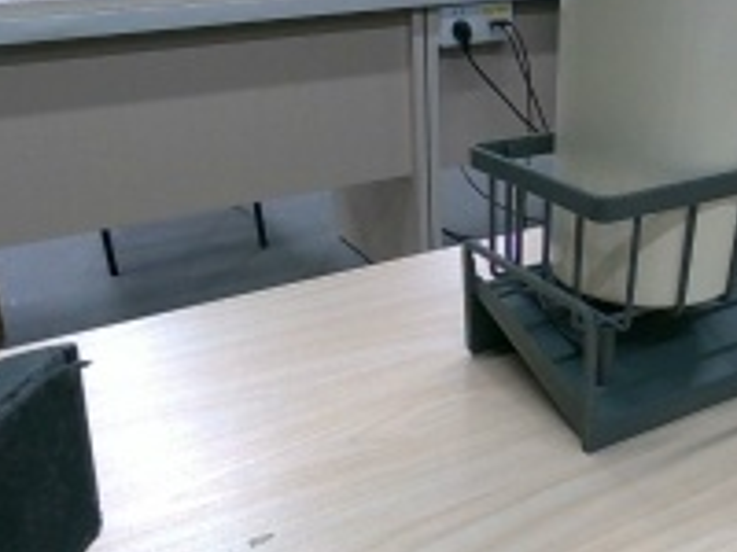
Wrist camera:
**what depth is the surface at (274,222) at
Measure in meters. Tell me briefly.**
Estimated at 2.53m.

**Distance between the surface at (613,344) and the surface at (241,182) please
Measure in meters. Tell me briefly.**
My estimate is 1.36m.

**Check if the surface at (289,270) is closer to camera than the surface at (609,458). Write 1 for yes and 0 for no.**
0

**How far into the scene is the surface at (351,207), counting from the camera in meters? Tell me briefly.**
That's 2.19m.

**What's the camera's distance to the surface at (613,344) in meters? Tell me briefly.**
About 0.34m.

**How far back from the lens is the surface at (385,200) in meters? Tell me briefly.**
It's about 1.99m away.

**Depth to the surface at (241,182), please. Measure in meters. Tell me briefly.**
Roughly 1.63m from the viewpoint.

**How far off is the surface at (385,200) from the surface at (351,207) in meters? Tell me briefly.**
Approximately 0.22m.

